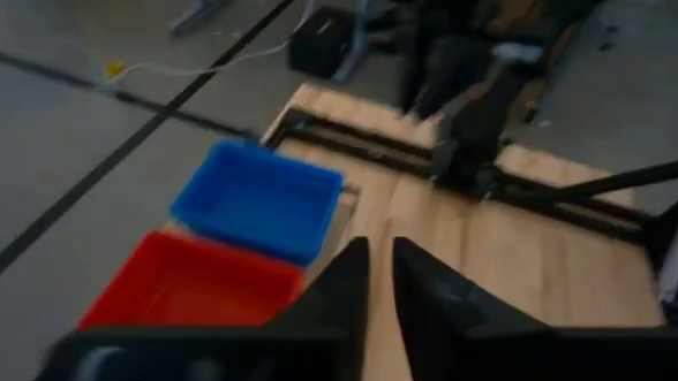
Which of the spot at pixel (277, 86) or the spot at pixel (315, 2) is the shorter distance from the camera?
the spot at pixel (277, 86)
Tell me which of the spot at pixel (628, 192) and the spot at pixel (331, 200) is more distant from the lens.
the spot at pixel (628, 192)
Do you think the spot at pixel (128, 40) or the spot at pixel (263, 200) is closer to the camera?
the spot at pixel (263, 200)
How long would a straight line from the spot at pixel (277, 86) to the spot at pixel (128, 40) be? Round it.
1.1 m
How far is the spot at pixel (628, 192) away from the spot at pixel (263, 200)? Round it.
0.8 m
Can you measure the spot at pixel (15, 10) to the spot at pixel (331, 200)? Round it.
3.3 m
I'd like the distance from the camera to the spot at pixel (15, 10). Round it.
2.5 m
